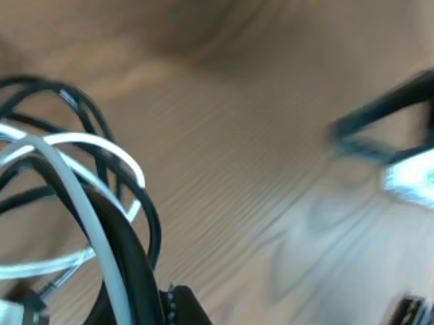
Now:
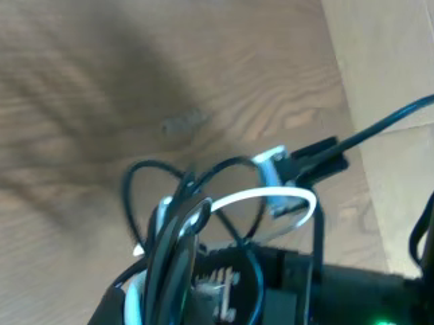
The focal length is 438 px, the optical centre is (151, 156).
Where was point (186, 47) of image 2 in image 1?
out of view
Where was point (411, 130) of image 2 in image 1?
out of view
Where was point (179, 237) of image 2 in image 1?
on the gripper
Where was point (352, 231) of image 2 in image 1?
hidden
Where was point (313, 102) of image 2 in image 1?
out of view
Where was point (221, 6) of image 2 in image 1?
out of view
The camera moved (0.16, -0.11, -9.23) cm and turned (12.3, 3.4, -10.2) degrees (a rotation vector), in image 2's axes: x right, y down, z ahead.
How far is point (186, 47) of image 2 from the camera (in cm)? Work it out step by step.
Match in image 1: out of view, so can't triangulate
Estimated depth ≈ 52.8 cm
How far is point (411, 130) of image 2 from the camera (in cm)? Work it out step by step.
Match in image 1: out of view, so can't triangulate
Estimated depth ≈ 79.7 cm
